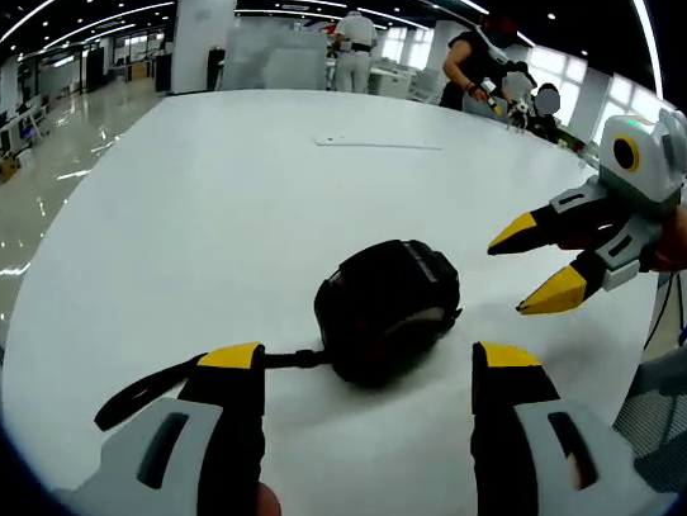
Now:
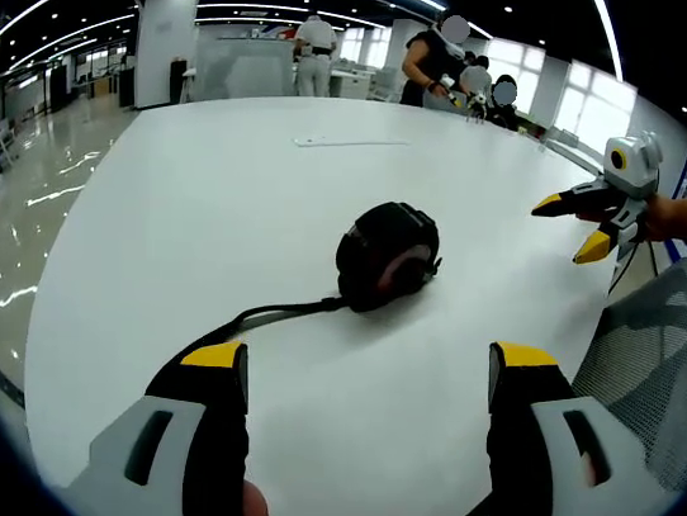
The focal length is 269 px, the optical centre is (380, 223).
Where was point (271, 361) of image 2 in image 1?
hidden
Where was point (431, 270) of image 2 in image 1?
[445, 327]
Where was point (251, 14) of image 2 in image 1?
[293, 8]
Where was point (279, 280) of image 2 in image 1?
[256, 315]
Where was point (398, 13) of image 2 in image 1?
[441, 14]
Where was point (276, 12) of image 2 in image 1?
[319, 7]
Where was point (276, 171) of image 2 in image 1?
[285, 173]
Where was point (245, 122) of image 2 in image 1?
[266, 115]
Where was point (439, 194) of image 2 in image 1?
[471, 213]
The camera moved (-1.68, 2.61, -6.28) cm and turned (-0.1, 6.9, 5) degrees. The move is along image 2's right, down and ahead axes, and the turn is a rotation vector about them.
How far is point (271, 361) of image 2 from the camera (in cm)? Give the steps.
Match in image 1: hidden, so can't triangulate
Depth ≈ 16.5 cm
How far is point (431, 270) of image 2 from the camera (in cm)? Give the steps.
Match in image 1: (445, 327)
Lens distortion: too large to triangulate
Depth ≈ 25.1 cm
